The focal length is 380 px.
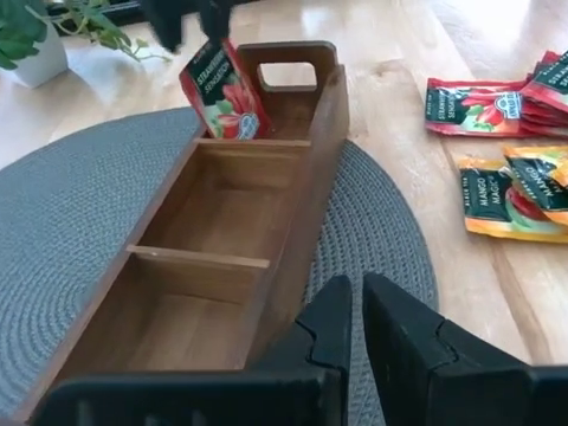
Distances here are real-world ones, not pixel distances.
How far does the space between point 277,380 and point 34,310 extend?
0.244 metres

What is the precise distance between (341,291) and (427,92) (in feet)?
0.799

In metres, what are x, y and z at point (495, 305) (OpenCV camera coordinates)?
(0.100, 0.044, 0.172)

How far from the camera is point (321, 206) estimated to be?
22.1cm

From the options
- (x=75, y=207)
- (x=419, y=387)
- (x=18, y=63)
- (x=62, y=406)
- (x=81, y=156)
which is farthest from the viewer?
(x=18, y=63)

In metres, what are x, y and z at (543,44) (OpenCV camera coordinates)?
(0.222, -0.144, 0.308)

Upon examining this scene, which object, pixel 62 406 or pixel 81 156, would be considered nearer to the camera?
pixel 62 406

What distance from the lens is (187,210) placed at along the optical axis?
219 millimetres

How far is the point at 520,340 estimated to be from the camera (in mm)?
160

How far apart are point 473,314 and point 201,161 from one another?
167 mm

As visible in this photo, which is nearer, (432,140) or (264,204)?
(264,204)

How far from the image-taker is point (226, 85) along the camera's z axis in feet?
0.786

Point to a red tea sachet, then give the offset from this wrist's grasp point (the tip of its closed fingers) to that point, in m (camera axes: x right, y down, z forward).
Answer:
(221, 95), offset (-0.057, -0.092, 0.129)

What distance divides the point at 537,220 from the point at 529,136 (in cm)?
8.0

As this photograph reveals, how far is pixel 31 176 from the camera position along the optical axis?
1.063 feet

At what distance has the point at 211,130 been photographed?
0.235 metres

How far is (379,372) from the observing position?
0.086m

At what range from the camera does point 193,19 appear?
49.2 centimetres
